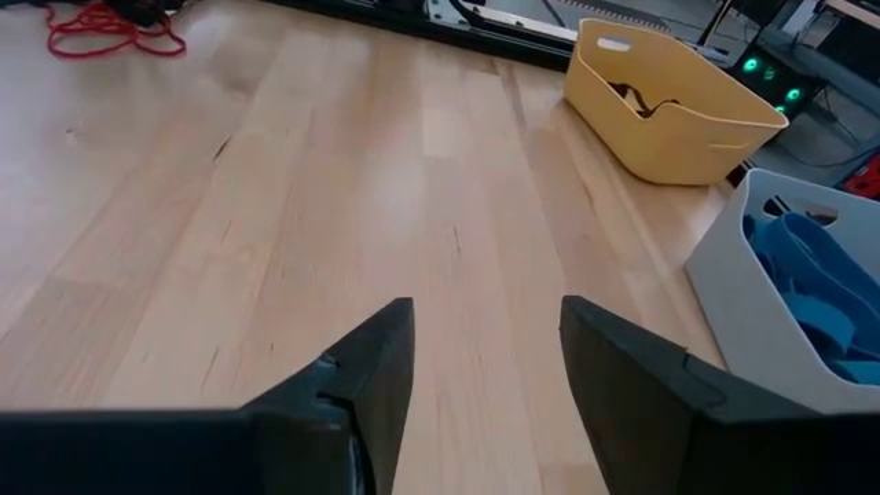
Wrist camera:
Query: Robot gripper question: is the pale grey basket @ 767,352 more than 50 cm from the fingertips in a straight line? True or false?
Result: False.
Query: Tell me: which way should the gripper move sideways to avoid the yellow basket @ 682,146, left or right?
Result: left
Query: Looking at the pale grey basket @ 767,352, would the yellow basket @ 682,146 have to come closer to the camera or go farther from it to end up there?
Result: closer
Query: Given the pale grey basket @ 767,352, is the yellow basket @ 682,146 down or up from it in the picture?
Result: up
